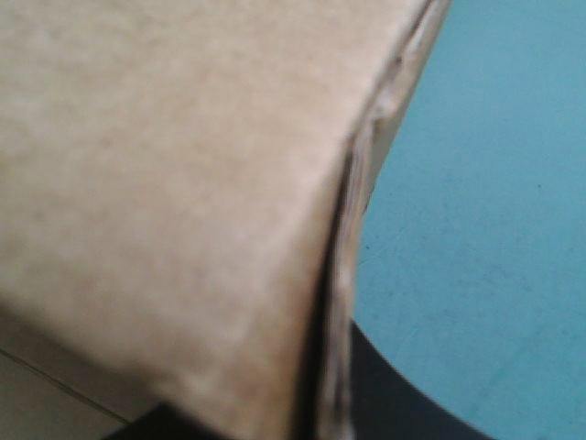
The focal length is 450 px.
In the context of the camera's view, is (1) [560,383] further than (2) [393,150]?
No

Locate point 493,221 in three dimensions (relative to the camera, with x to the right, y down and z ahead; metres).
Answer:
(0.117, 0.013, 0.263)

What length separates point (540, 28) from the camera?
13.87 inches

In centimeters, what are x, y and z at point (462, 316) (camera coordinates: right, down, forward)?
(8.8, 6.1, 23.4)

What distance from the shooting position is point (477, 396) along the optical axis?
21.5 centimetres

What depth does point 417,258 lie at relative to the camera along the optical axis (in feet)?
0.82

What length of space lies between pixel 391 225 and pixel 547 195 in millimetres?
99

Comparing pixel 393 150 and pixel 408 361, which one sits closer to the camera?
pixel 408 361

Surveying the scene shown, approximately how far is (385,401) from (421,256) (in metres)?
0.19

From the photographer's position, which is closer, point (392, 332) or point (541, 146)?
point (392, 332)

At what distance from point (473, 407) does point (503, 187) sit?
0.13 m

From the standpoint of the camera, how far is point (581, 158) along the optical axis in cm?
29.0

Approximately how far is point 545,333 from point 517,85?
0.570 ft

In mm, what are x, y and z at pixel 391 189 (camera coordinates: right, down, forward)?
(60, -6, 271)

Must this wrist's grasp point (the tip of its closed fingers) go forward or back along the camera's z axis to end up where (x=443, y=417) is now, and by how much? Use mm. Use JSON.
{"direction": "back", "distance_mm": 58}

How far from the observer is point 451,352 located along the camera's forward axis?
0.23 m

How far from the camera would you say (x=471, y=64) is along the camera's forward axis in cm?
32.8

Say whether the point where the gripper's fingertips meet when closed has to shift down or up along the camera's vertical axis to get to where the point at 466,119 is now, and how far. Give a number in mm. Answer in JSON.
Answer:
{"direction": "up", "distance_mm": 85}

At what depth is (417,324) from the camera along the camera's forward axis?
23.1 centimetres

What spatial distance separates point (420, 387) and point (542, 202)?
0.14 m

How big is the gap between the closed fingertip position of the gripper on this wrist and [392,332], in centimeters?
12.2

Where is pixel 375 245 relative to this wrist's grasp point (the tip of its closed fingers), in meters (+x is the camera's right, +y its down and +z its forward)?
(0.045, -0.006, 0.129)

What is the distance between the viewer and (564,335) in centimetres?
23.2

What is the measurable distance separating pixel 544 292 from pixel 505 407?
0.215ft

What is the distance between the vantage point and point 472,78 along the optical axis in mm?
321
